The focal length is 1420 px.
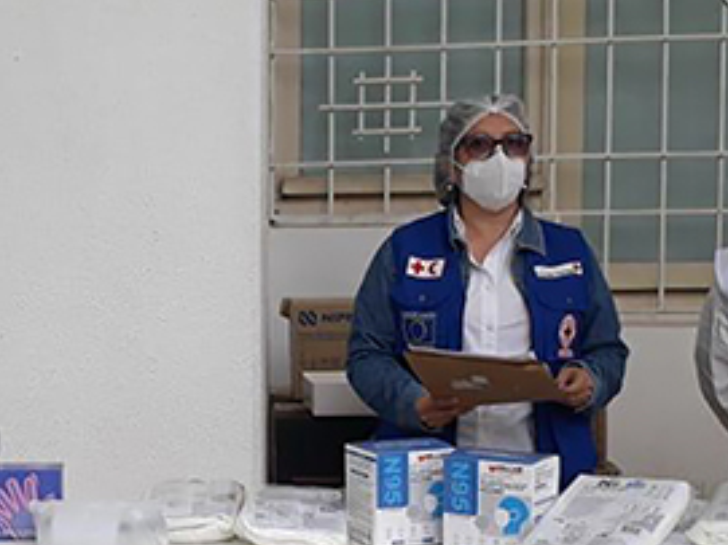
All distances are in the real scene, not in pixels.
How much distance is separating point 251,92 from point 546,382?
848 millimetres

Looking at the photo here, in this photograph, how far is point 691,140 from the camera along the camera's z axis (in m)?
3.80

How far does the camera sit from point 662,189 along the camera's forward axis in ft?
12.3

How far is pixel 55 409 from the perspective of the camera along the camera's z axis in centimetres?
237

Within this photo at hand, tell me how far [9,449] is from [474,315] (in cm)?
81

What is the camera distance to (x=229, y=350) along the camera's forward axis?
240 cm

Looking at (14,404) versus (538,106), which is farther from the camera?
(538,106)

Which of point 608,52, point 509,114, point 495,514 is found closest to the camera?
point 495,514

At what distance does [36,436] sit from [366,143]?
5.19ft

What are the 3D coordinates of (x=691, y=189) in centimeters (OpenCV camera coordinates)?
(82, -21, 381)

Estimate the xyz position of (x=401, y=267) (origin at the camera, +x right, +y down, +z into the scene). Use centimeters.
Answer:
(6, -1, 230)

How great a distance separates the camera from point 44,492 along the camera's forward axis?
1.56 m

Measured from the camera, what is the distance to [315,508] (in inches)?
64.0

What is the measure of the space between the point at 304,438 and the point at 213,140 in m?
1.06

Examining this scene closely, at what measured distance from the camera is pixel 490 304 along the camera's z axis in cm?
229

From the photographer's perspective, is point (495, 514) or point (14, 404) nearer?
point (495, 514)

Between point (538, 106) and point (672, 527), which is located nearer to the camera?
point (672, 527)

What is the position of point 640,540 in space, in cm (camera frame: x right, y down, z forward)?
(28, 27, 149)

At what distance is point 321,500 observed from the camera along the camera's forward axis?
5.50ft

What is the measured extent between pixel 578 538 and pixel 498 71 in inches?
91.7

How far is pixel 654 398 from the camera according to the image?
3.71 m

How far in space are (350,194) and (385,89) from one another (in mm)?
277

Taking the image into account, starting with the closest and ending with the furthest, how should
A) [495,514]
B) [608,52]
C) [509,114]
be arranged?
1. [495,514]
2. [509,114]
3. [608,52]
